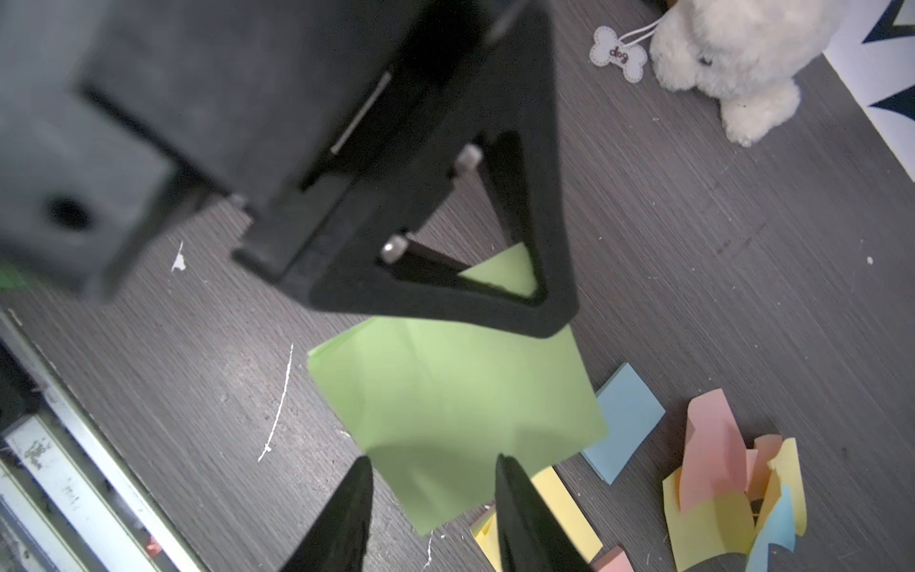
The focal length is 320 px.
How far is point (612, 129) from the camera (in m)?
0.29
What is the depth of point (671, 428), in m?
0.27
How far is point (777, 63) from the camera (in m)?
0.24
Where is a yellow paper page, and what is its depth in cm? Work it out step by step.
Position in the image: (713, 531)
Edges: (667, 523), (749, 504)
Apparent span = sqrt((749 - 667)^2 + (523 - 504)^2) = 84 px
True span: about 6.4 cm
Depth = focal length * true span / apparent span = 320 * 6.4 / 84 = 24.4 cm
